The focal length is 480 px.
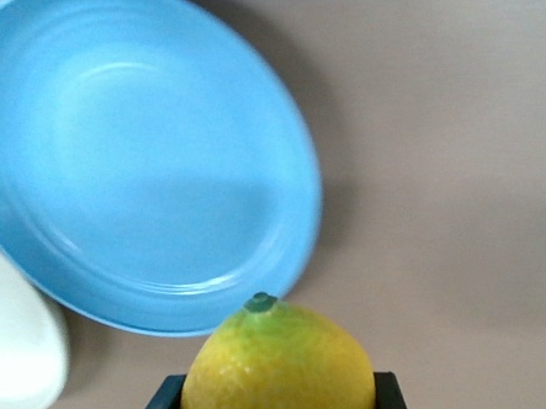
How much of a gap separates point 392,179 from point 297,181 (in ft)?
0.168

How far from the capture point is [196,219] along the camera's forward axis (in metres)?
0.277

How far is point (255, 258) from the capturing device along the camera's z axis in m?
0.272

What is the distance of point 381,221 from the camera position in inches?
10.30

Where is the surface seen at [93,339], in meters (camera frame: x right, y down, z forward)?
(-0.131, 0.099, 0.355)

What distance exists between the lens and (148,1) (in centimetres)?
22.3

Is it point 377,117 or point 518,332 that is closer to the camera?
point 377,117

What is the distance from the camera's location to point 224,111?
246mm

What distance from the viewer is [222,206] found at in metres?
0.269

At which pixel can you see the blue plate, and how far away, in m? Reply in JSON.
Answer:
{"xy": [132, 155], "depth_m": 0.270}

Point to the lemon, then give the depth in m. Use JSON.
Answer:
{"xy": [276, 407], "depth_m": 0.118}

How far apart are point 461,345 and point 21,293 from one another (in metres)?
0.289

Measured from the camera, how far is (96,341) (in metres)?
0.356

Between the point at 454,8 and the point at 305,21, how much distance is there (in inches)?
2.67

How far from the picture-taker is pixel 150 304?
30.2cm

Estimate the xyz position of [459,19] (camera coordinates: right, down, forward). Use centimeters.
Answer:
(8.4, -8.3, 20.9)

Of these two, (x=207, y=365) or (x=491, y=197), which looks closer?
(x=207, y=365)

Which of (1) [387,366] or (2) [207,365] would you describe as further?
(1) [387,366]

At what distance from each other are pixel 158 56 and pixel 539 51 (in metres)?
0.180
